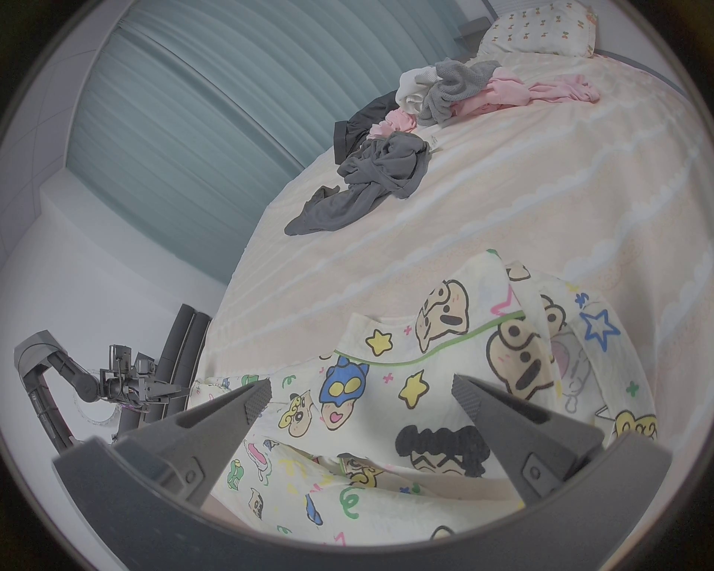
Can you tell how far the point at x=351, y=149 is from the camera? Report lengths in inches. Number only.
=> 18.9
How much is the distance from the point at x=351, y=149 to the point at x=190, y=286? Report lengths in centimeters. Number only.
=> 218.6
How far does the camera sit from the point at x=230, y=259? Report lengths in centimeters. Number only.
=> 183.8
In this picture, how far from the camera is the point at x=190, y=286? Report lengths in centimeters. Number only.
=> 169.0
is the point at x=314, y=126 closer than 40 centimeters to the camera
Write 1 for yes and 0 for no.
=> 0
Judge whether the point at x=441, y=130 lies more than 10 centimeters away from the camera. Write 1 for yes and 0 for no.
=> 1
